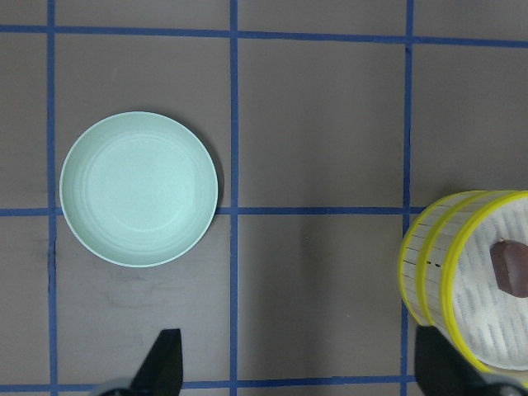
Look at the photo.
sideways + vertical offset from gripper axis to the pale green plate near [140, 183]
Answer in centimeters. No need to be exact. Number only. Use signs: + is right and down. [-18, -4]
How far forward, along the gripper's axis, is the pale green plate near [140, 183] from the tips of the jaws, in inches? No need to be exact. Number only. 14
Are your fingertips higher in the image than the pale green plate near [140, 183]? no
